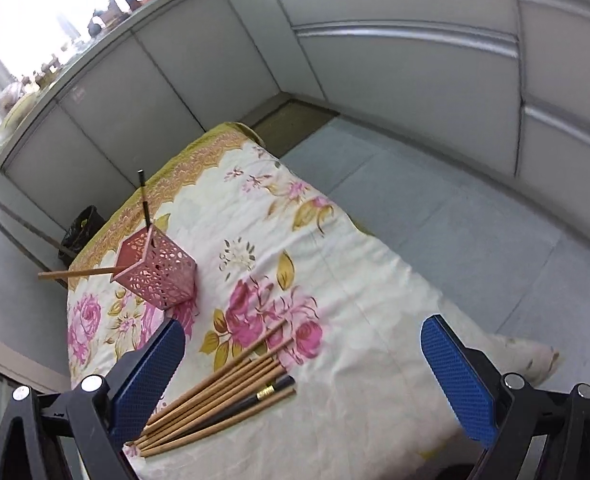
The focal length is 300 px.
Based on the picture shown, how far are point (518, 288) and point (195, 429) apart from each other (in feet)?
1.992

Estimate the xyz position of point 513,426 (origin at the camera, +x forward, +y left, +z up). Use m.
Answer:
(0.044, -0.051, -0.044)

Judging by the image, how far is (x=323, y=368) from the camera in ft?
0.842

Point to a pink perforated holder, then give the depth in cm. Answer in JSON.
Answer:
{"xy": [156, 273], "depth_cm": 34.2}

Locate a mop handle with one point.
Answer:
[3,209]

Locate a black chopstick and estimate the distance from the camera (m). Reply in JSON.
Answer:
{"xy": [144, 200], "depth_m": 0.352}

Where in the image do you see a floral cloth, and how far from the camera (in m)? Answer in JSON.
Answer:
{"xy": [356, 314], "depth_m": 0.273}

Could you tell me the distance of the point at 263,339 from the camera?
0.992ft

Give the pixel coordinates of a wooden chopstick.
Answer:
(79,273)

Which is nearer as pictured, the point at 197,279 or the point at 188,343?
the point at 188,343

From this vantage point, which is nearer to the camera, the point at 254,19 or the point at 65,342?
the point at 65,342

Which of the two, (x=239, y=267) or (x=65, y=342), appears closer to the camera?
(x=239, y=267)

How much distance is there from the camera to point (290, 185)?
17.12 inches

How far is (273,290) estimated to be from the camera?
337mm

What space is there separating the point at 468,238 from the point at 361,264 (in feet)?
1.396

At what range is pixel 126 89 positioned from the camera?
92.1cm

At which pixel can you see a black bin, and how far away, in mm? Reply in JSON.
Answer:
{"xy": [82, 228], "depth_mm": 866}

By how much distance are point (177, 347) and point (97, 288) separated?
1.866 ft

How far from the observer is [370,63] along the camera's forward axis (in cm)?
64.8

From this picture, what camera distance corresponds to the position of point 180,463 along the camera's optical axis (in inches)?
9.65

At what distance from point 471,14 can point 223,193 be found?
0.548 m

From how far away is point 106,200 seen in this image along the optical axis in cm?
111.0

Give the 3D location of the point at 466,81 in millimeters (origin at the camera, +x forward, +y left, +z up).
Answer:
(444, -333, 312)
